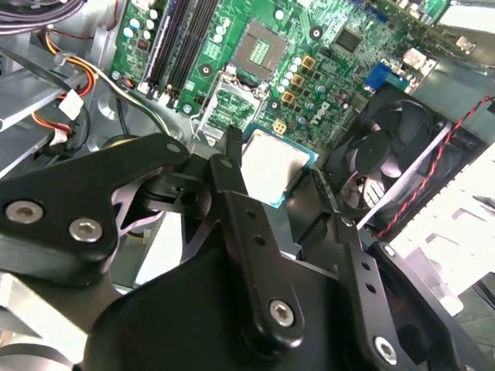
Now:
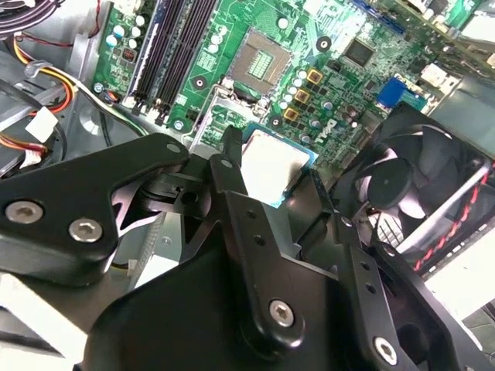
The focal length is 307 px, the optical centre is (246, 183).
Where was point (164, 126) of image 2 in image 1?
[174, 110]
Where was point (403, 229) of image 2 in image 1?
[385, 189]
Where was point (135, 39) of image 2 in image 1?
[149, 30]
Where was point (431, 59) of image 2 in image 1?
[413, 45]
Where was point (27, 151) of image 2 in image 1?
[56, 130]
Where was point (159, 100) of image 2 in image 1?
[170, 86]
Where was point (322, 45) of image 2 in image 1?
[315, 34]
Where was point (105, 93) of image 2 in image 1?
[122, 79]
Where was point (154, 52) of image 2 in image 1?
[165, 42]
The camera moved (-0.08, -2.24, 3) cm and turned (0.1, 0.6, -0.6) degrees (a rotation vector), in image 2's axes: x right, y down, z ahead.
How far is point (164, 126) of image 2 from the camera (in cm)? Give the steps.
In image 1: (174, 110)
Lens distortion: small
Corrected for the turn = (174, 110) rotated by (-0.1, -0.6, 0.6) degrees = (171, 110)
Disparity in y = 110 - 126 = -16 px
Pixels from centre = 110 - 183 = -73 px
Depth = (focal length × move down - pixels from centre × move ahead) / disparity = (307 × (-2.24) - (-73) × 3) / (-16) = (-687.68 - (-219)) / (-16) = -468.68 / (-16) = 29.3 cm
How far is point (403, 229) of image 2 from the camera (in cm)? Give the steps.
In image 1: (385, 189)
Lens distortion: small
Corrected for the turn = (385, 189) rotated by (-0.1, -0.6, 0.6) degrees = (381, 191)
Disparity in y = 191 - 229 = -38 px
Pixels from centre = 191 - 183 = 8 px
Depth = (focal length × move down - pixels from centre × move ahead) / disparity = (307 × (-2.24) - 8 × 3) / (-38) = (-687.68 - 24) / (-38) = -711.68 / (-38) = 18.7 cm
